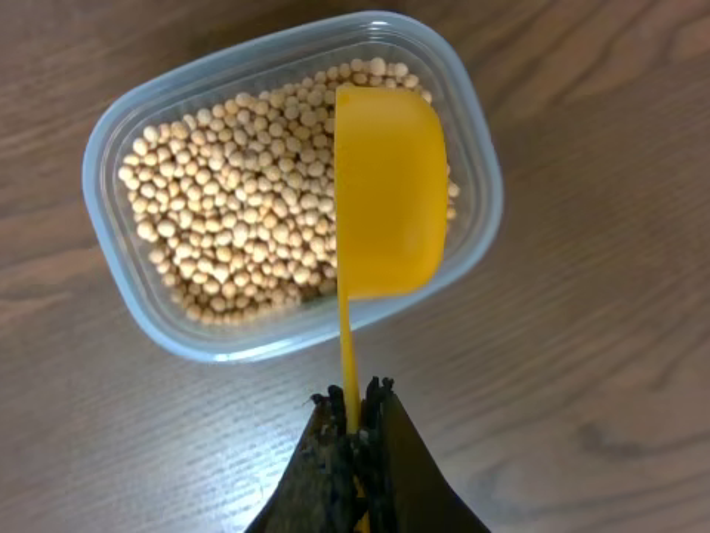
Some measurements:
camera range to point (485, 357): 27.8 centimetres
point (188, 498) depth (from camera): 26.3 centimetres
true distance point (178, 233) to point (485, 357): 18.1 centimetres
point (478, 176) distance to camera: 20.1 centimetres
